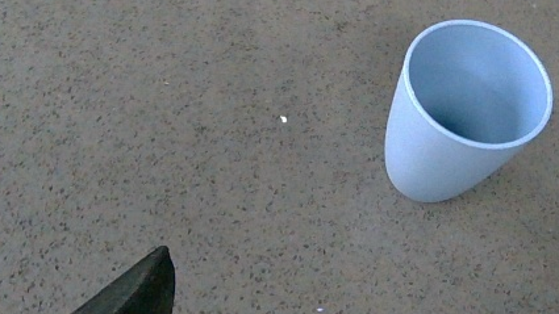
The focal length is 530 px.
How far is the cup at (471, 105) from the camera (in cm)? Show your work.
Actual size ≈ 10.3 cm
Endpoints: (445, 199), (494, 27)
Size in the image = √((494 − 445)² + (199 − 27)²) = 179 px
Distance from the camera = focal length × actual size / size in the image = 530 × 10.3 / 179 = 30.5 cm
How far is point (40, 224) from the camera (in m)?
0.300
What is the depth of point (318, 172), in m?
0.344
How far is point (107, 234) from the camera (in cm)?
30.2
